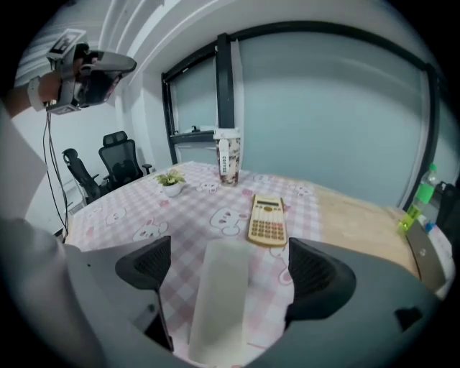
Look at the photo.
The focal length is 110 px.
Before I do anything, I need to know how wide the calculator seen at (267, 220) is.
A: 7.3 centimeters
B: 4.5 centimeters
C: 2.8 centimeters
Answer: A
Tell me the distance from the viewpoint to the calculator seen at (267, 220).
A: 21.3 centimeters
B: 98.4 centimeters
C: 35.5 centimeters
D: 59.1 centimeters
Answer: A
